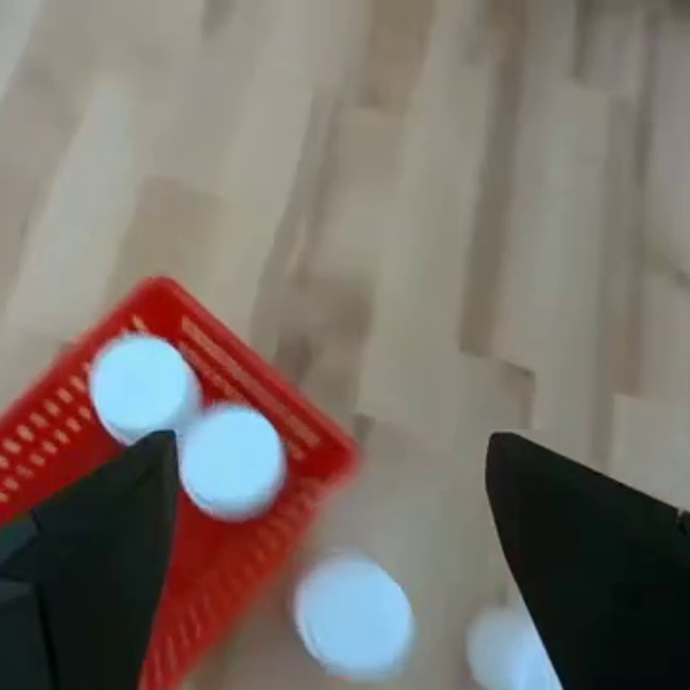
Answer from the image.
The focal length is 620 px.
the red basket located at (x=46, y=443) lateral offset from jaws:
11 centimeters left
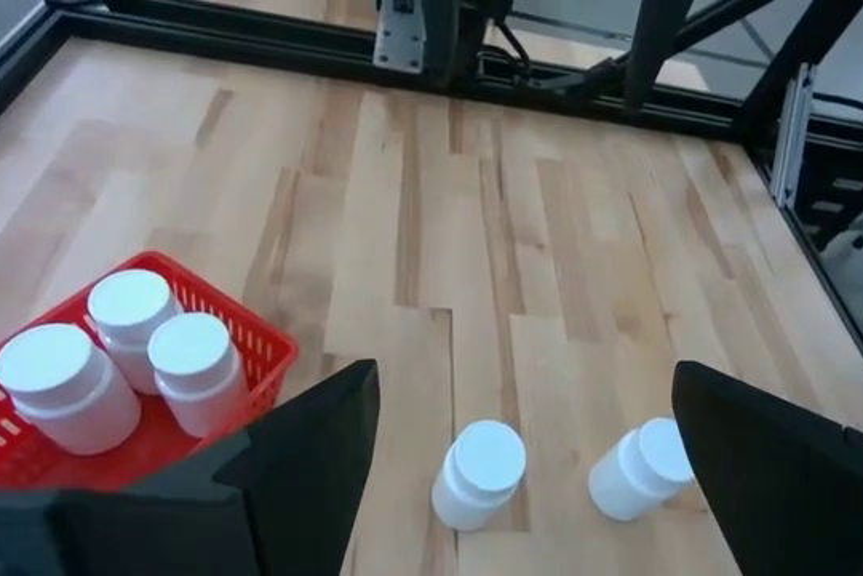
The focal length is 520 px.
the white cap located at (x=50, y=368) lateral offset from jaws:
20 centimeters left
